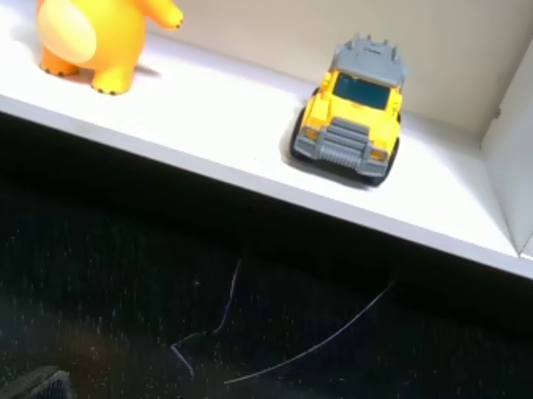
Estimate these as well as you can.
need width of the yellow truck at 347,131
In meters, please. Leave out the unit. 0.052
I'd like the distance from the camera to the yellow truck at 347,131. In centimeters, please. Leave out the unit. 29.2
